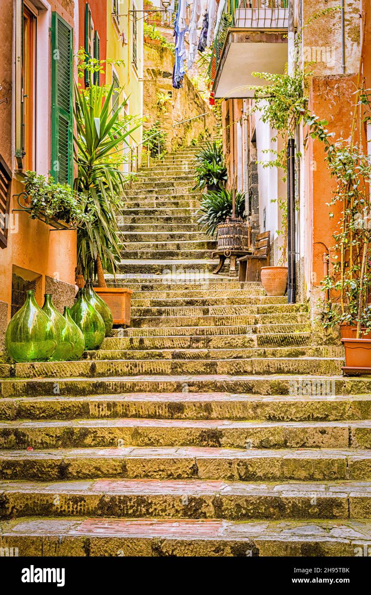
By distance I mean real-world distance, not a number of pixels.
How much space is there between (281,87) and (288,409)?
356 centimetres

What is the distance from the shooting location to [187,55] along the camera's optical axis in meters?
10.8

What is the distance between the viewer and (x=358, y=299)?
5.39m

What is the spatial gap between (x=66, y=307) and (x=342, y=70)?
3.44 m

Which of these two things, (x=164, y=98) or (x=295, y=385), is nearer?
(x=295, y=385)

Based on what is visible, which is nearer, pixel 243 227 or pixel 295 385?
pixel 295 385

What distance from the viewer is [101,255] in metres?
7.09

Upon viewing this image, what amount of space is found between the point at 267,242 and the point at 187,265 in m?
1.19

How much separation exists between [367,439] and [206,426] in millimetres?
983

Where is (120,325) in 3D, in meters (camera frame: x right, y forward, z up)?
(-0.64, 6.73, -0.28)

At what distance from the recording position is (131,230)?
36.4 feet

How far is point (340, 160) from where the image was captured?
539 centimetres

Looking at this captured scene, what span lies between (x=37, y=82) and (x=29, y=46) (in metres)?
0.32

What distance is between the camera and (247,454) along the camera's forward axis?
13.2 feet

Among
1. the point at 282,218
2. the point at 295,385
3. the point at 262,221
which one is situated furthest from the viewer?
the point at 262,221

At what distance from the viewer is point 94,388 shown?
193 inches

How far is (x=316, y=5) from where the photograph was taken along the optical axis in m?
6.55

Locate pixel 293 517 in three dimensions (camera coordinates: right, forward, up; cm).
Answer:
(56, 355, -115)

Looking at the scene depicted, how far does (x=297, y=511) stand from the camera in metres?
3.55

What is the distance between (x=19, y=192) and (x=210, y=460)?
2.73m

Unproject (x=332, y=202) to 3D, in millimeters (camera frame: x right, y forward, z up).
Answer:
(1195, 5543, 774)
